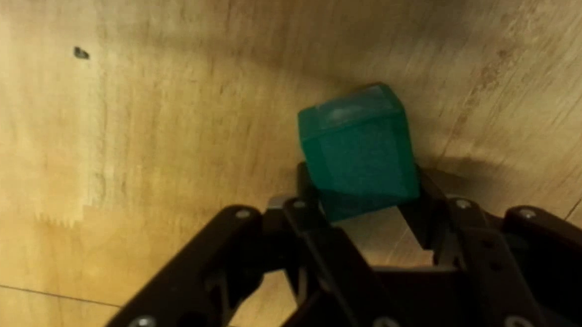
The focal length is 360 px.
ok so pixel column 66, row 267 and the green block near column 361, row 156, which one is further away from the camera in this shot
Pixel column 66, row 267
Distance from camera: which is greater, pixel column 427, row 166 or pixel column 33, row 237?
Pixel column 33, row 237
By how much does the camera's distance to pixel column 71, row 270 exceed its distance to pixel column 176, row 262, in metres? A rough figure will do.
Approx. 0.13 meters
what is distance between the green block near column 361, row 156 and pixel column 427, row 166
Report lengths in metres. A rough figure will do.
Approx. 0.06 meters
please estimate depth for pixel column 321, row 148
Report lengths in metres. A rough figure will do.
Approx. 0.14 meters
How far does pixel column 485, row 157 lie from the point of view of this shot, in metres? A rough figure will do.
Approx. 0.18 meters
